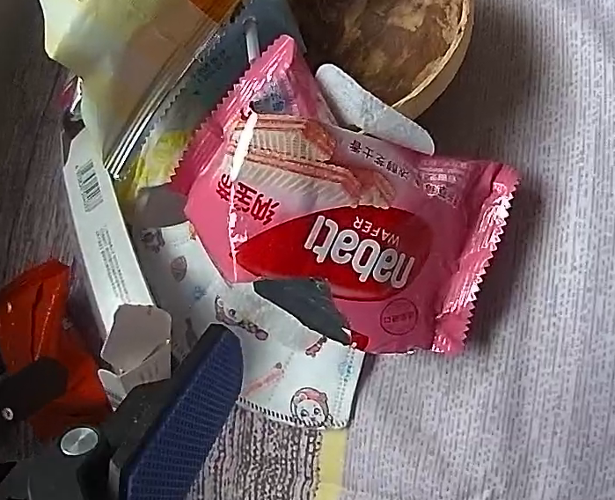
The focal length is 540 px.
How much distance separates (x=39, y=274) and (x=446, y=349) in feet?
0.651

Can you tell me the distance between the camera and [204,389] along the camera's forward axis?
0.104 m

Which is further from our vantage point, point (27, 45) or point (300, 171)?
point (27, 45)

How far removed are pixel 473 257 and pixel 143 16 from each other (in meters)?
0.136

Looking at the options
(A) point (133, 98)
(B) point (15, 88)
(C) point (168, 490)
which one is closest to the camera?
(C) point (168, 490)

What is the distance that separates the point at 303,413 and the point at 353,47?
0.155 metres

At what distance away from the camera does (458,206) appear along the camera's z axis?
0.169 meters

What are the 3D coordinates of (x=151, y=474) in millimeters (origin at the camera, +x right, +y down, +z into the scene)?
(-27, 37, 82)

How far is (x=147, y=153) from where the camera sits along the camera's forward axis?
0.221 m

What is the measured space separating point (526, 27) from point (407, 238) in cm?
10.5

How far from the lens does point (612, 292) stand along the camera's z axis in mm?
161

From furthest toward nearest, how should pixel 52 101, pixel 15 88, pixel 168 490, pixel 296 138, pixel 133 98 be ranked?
pixel 15 88
pixel 52 101
pixel 133 98
pixel 296 138
pixel 168 490

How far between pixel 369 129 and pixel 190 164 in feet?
0.204

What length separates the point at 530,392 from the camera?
0.551 ft

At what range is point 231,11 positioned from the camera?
0.178m

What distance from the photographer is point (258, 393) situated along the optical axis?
212 mm

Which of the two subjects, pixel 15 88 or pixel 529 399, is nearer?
pixel 529 399

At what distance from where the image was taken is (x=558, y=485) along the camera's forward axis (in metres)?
0.157

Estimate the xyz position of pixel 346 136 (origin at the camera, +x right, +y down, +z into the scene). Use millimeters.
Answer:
(11, -33, 158)

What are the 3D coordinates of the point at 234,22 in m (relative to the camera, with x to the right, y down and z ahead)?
(-0.029, -0.079, 0.181)

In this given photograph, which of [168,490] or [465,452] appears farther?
[465,452]

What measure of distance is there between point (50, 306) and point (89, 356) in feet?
0.098

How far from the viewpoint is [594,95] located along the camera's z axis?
0.174 m
